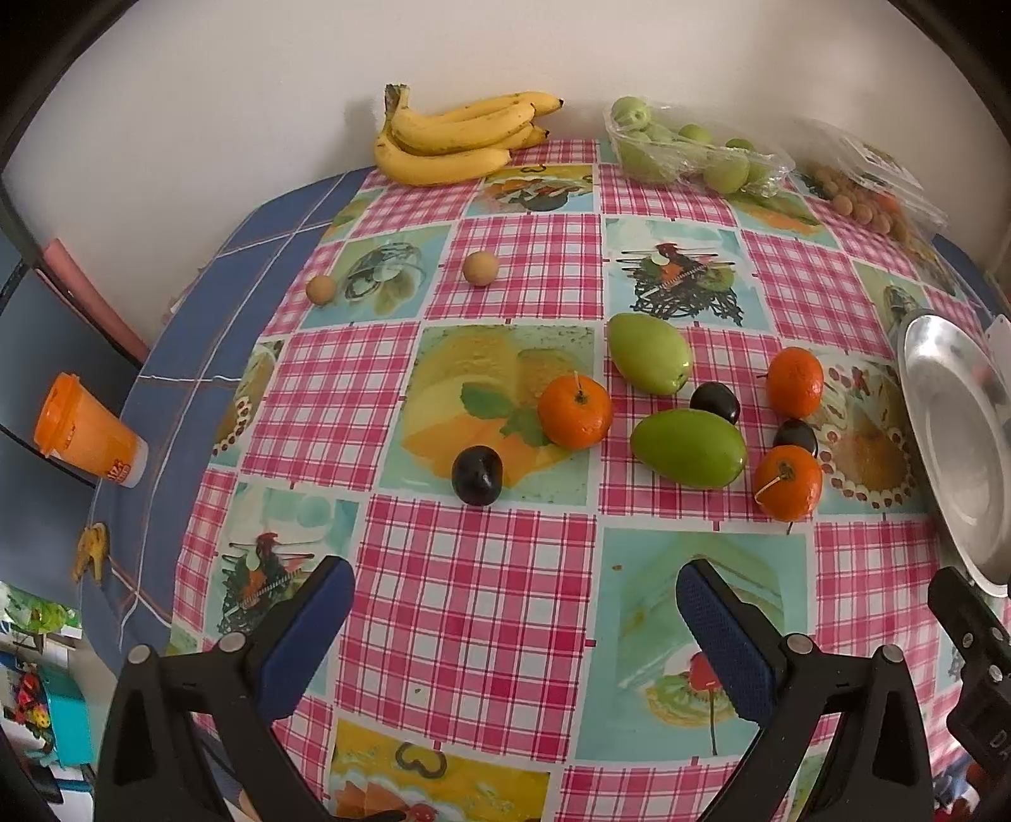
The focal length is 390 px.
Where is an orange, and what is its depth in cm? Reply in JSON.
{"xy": [574, 406], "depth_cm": 18.0}
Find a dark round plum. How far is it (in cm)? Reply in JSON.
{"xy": [475, 466], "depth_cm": 18.0}
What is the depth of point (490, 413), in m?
0.22
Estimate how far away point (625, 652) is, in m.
0.15
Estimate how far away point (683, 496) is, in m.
0.18
